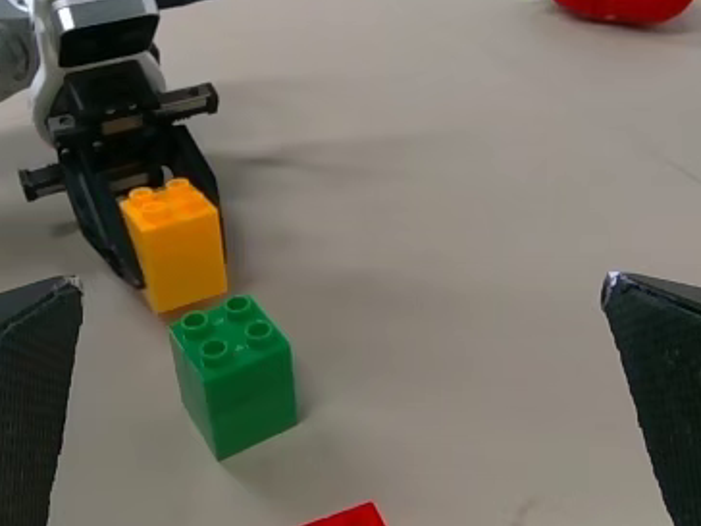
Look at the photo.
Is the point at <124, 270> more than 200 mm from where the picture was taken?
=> yes
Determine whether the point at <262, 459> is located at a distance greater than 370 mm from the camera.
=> no
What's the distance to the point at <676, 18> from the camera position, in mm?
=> 549
